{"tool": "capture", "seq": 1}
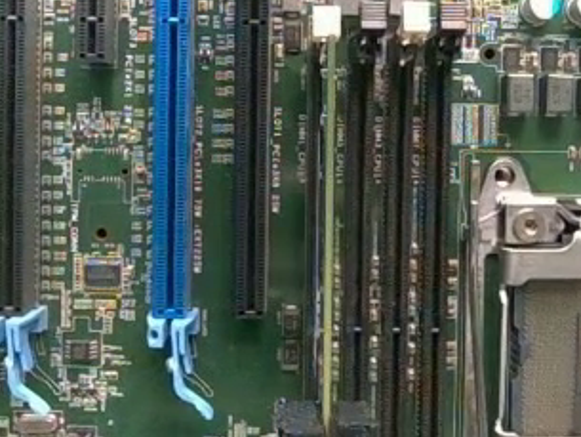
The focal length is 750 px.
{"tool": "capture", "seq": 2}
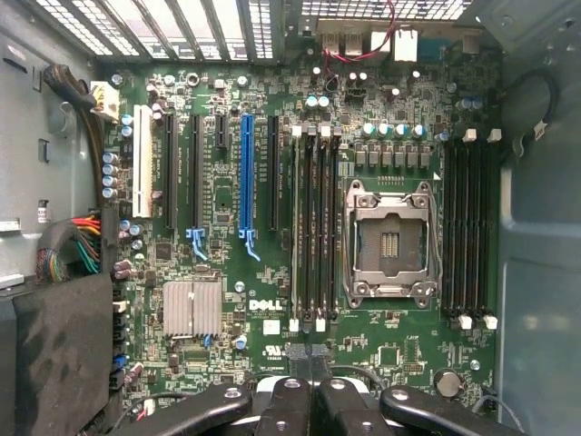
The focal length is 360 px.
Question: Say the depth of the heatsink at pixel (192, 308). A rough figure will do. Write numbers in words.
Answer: Twenty-eight centimetres

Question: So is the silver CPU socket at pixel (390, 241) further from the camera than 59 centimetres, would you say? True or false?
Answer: False

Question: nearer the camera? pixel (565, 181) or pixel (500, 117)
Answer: Pixel (565, 181)

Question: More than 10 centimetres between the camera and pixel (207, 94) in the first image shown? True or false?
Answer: True

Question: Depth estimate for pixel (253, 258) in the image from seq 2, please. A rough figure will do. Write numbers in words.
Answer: Twenty-nine centimetres

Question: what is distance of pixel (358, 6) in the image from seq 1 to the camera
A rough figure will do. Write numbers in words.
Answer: Eighteen centimetres

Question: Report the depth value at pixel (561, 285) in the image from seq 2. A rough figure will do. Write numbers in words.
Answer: Twenty-three centimetres

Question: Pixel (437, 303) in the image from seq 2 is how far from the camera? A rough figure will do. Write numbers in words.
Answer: Twenty-nine centimetres

